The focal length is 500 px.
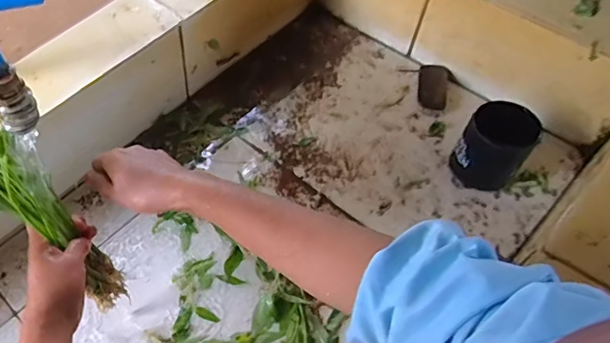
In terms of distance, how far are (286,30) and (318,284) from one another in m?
0.579

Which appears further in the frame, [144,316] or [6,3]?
[144,316]

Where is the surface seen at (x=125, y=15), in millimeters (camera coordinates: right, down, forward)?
(-240, -206, 647)

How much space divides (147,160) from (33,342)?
18.8 centimetres

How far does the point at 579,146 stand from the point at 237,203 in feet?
1.823

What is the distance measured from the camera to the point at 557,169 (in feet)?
2.496

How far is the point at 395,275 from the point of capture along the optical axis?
1.260 ft

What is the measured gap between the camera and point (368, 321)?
0.383 meters

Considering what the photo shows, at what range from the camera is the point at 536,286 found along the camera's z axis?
0.308 metres

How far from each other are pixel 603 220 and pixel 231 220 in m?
0.367

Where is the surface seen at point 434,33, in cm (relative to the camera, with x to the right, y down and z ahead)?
(17.8, -19.8, 79.6)

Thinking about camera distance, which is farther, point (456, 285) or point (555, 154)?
point (555, 154)

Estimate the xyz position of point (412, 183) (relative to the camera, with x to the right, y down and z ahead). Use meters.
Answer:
(0.140, 0.019, 0.718)

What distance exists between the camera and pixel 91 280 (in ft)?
1.446

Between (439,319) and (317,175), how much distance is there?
39.5 centimetres

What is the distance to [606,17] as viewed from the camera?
732mm

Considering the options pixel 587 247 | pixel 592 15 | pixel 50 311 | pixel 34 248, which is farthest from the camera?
pixel 592 15

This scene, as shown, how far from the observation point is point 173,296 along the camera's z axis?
1.908 ft

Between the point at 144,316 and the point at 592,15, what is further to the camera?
the point at 592,15

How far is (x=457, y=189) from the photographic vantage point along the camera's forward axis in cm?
71.4

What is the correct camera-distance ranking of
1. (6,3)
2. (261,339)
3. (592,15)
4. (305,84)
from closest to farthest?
(6,3)
(261,339)
(592,15)
(305,84)

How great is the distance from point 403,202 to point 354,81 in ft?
0.771

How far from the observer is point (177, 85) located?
2.381 ft
